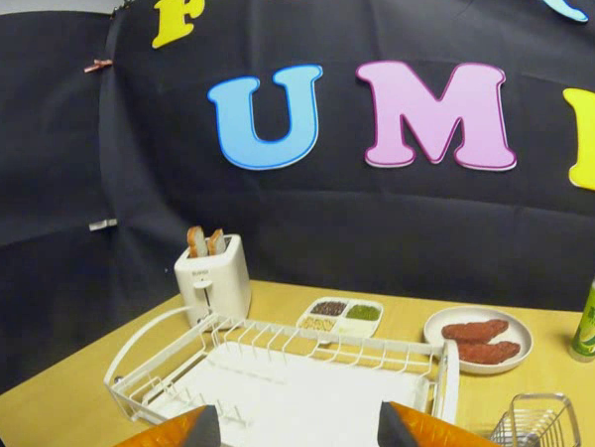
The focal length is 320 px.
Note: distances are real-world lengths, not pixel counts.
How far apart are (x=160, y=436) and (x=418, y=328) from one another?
21.67 inches

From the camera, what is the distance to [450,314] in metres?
0.56

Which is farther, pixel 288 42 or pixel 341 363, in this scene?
pixel 288 42

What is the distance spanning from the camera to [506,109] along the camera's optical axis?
0.60 metres

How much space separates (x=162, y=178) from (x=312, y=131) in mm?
501

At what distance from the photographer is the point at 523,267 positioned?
0.64 meters

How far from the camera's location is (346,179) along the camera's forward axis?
0.76 m

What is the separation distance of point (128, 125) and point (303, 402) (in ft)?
3.51

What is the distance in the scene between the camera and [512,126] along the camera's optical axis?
600mm

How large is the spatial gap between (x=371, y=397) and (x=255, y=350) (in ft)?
0.74

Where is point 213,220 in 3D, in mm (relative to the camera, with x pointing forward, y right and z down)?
(920, -241, -17)

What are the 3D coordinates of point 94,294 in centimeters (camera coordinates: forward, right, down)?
(90.4, -67.5, 23.8)

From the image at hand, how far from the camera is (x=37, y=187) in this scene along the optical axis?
0.74 m

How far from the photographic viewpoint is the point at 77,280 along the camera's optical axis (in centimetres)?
85.3

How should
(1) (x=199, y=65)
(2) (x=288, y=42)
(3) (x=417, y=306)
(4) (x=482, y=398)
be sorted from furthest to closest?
(1) (x=199, y=65) > (2) (x=288, y=42) > (3) (x=417, y=306) > (4) (x=482, y=398)

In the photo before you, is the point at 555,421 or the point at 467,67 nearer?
the point at 555,421

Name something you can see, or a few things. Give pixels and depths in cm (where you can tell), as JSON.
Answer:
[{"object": "white plate", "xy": [478, 338], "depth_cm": 46.6}, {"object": "white wire dish rack", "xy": [292, 385]}, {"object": "small wire basket", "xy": [538, 424]}, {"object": "white toaster", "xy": [212, 277], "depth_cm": 57.1}]

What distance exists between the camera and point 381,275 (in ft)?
2.55
